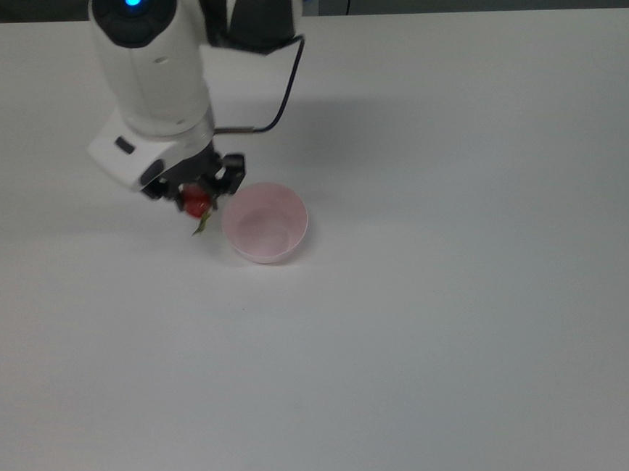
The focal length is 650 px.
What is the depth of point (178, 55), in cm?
53.1
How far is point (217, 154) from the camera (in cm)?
74.2
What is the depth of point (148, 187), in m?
0.764
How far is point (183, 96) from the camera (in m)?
0.571
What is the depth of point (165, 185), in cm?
79.2
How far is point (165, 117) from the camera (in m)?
0.589
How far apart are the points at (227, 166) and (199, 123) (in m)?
0.129
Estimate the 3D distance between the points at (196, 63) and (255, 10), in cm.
7.4
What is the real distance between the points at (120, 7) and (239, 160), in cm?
26.8
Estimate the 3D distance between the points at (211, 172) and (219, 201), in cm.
8.1
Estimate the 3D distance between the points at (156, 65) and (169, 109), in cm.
5.6
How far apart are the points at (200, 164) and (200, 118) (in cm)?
8.1
